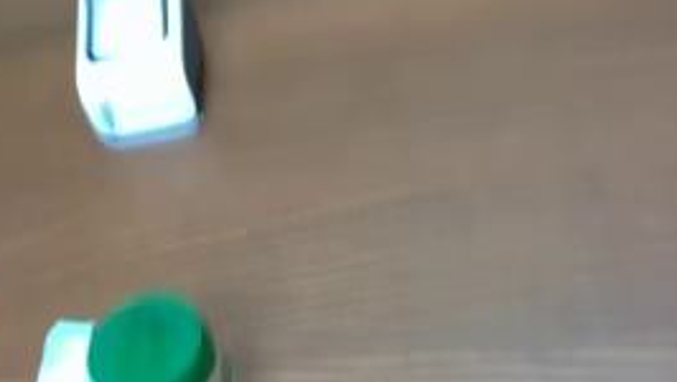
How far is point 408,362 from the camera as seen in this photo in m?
0.480

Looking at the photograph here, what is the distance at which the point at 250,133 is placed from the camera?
632 millimetres

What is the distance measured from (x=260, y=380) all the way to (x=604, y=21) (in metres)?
0.357

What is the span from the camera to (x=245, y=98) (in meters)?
0.661

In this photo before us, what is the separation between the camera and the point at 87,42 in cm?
63.8

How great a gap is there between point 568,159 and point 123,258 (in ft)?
1.013

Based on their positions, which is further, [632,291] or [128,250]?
[128,250]

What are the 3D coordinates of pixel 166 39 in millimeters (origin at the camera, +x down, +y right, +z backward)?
(-117, -133, -621)

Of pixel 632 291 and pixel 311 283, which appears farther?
pixel 311 283

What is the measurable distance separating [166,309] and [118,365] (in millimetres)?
38

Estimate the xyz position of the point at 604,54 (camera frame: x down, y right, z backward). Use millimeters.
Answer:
(-96, 183, -598)

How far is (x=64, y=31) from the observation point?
78.9 cm

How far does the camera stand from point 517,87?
0.595m

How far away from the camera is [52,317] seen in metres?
0.561

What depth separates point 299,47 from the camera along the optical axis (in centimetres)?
68.4

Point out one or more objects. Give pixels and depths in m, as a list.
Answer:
- jar (159, 370): 0.414 m
- scanner (133, 52): 0.623 m

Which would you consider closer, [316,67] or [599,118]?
[599,118]

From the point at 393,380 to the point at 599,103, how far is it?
23.7 cm
